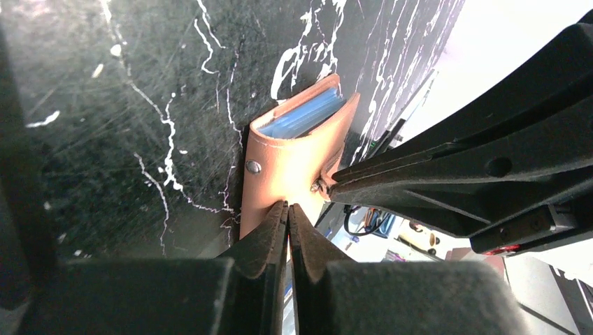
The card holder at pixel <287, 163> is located 3 cm from the end effector's fingertips.
